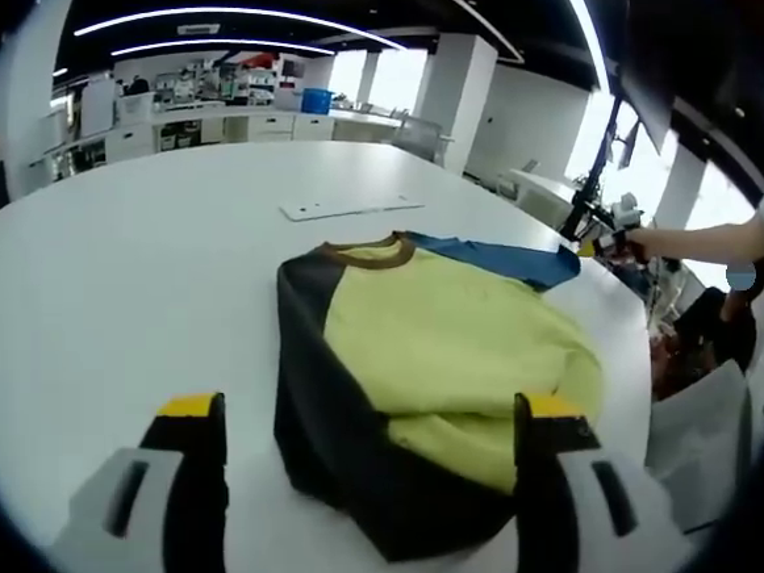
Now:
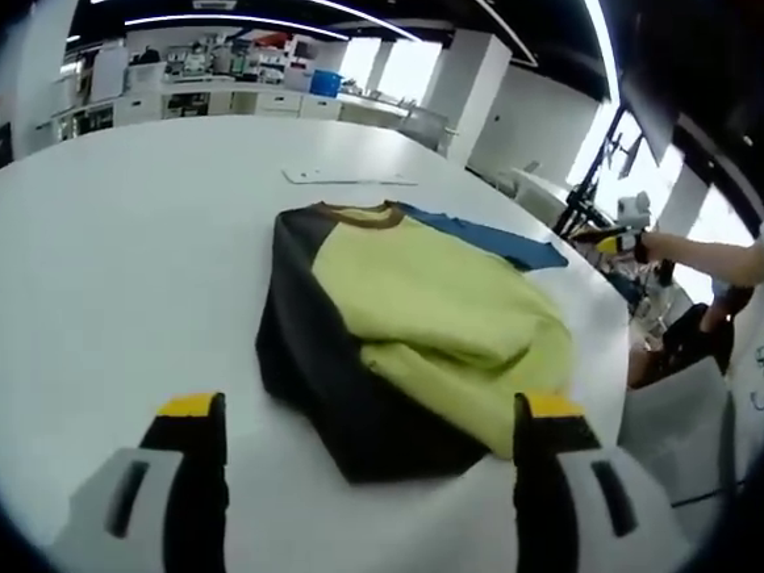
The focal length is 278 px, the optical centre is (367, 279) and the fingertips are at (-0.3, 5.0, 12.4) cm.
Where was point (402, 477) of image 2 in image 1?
[440, 552]
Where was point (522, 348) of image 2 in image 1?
[551, 390]
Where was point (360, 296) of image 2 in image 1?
[380, 359]
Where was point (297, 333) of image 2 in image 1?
[316, 414]
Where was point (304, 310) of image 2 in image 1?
[321, 387]
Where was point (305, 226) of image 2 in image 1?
[311, 277]
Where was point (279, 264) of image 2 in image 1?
[287, 332]
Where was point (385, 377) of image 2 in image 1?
[417, 453]
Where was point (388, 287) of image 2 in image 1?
[409, 341]
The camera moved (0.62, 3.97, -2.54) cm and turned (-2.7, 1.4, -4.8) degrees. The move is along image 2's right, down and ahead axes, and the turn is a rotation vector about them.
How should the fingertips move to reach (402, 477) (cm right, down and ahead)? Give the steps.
In image 1: (440, 552)
Lens distortion: too large to triangulate
Estimated depth ≈ 14.3 cm
Right of the camera ≈ 2.3 cm
Down from the camera ≈ 12.6 cm
From the fingertips = (right, down, depth) − fingertips = (2.3, 12.6, 14.3) − (-0.3, 5.0, 12.4) = (2.6, 7.6, 1.9) cm
Would closing now pinch that exact spot? no
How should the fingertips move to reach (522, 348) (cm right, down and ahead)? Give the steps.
In image 1: (551, 390)
Lens distortion: too large to triangulate
Estimated depth ≈ 24.3 cm
Right of the camera ≈ 15.7 cm
Down from the camera ≈ 7.0 cm
From the fingertips = (right, down, depth) − fingertips = (15.7, 7.0, 24.3) − (-0.3, 5.0, 12.4) = (16.0, 2.0, 11.9) cm
Would closing now pinch that exact spot? no
